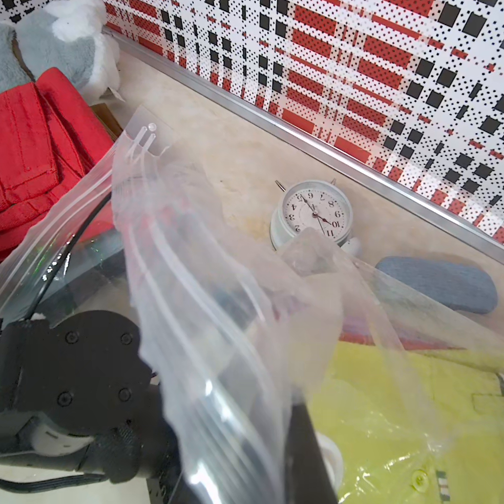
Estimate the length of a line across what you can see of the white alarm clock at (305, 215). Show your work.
True span ≈ 11.4 cm
Opposite edges: (272, 213), (354, 219)
Apparent span = √((354 − 272)² + (219 − 213)²) = 82 px
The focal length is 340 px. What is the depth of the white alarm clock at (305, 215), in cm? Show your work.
Depth = focal length × true span ÷ apparent span = 340 × 11.4 ÷ 82 = 47.3 cm
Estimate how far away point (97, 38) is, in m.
0.546
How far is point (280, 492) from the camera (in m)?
0.063
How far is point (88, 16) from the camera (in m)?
0.550
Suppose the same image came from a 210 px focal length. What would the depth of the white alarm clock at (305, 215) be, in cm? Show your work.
Depth = focal length × true span ÷ apparent span = 210 × 11.4 ÷ 82 = 29.2 cm
